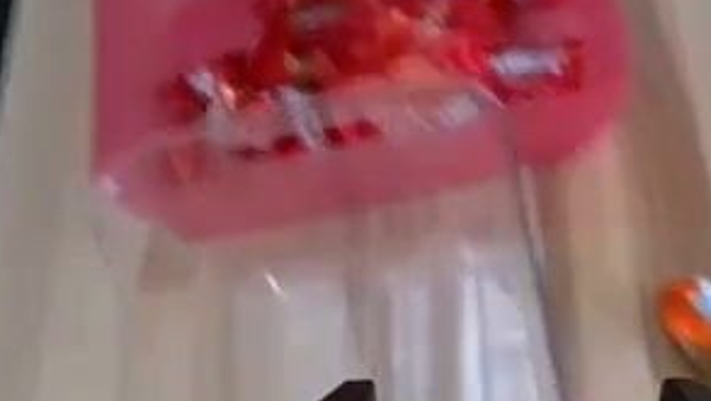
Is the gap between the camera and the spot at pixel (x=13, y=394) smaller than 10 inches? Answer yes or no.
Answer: no
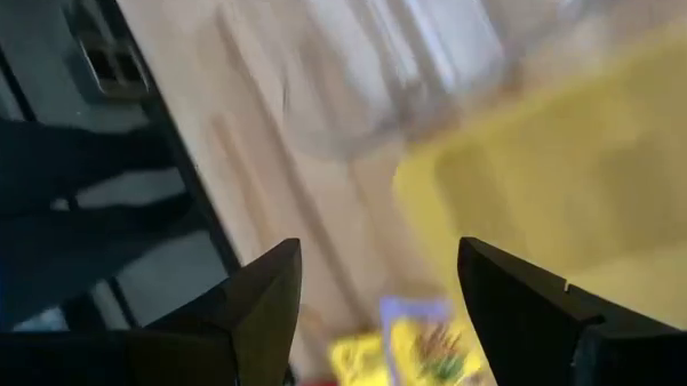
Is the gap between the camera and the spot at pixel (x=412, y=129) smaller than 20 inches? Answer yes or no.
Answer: yes
